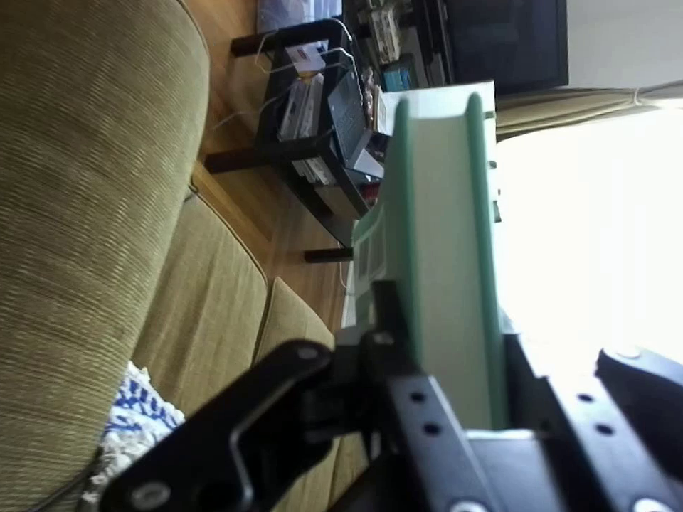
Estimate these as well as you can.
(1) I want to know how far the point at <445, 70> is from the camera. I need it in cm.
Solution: Looks like 294.7 centimetres.
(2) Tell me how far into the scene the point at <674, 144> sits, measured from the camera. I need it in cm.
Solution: I'd estimate 235.7 centimetres.
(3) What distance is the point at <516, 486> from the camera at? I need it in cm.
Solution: Approximately 8.4 centimetres.
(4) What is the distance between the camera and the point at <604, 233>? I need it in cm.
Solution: Roughly 240.3 centimetres.
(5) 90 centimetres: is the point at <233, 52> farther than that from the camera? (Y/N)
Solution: Y
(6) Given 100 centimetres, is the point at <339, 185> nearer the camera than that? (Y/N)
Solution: N
